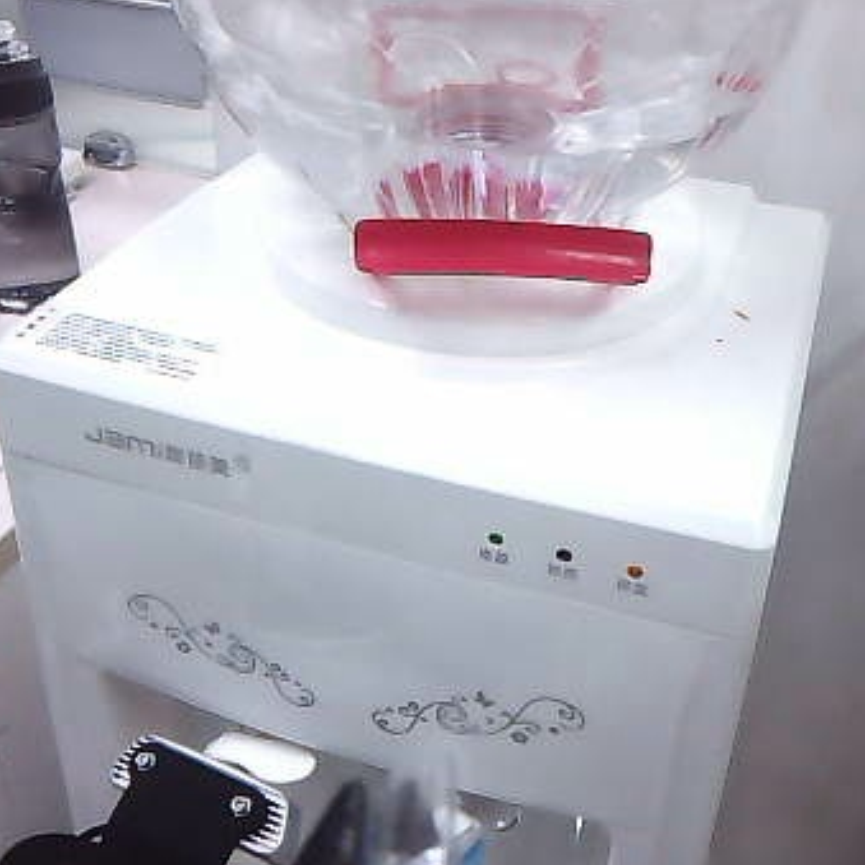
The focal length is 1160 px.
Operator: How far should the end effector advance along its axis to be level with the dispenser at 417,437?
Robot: 26.4 centimeters forward.
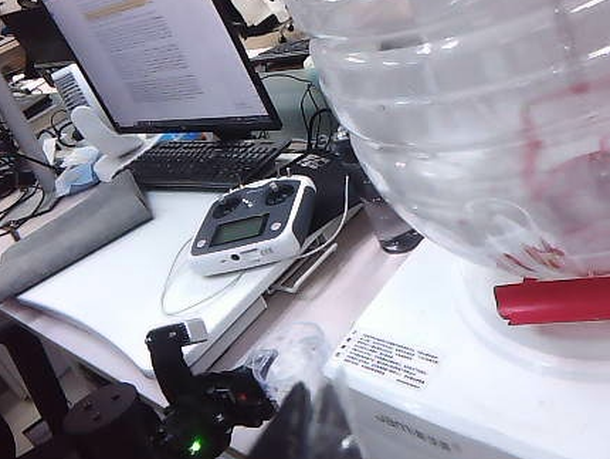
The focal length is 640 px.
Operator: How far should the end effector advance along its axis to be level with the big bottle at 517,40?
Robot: 17.1 centimeters forward.
